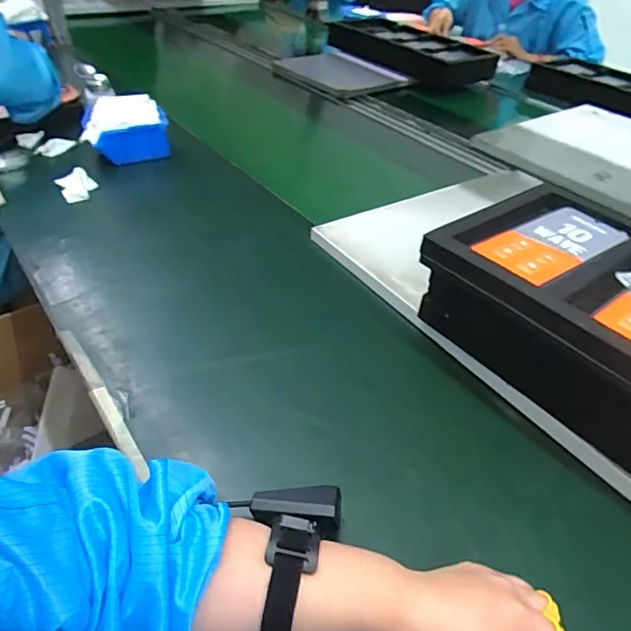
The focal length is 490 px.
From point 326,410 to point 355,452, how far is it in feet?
0.181

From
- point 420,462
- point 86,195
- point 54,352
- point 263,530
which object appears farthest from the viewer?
point 54,352

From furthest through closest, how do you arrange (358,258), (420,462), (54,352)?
(54,352) → (358,258) → (420,462)

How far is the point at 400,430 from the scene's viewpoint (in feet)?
1.602

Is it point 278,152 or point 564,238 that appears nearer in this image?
point 564,238

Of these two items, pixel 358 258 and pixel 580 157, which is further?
pixel 580 157

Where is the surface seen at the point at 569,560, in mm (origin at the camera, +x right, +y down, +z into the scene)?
(206, 199, 398)

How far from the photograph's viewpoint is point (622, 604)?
0.376 metres

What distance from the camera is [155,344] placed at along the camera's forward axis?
554 millimetres

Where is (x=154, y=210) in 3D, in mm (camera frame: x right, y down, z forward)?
(-261, -169, 791)

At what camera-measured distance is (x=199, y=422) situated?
484 millimetres

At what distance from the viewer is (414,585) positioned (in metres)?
0.327

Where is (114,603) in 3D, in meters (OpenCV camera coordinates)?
(-0.124, 0.178, 0.295)

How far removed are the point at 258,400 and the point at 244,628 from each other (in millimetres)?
221

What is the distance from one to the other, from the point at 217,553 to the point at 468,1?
1.994 m

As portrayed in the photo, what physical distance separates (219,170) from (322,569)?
71.9cm

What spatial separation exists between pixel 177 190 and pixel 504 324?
1.913 ft

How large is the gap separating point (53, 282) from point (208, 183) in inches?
13.04

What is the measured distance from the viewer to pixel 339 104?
1.240 m

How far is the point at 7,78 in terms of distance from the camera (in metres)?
0.808

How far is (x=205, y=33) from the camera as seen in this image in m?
1.582

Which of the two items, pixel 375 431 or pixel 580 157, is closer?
pixel 375 431

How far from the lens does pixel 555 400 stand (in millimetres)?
484
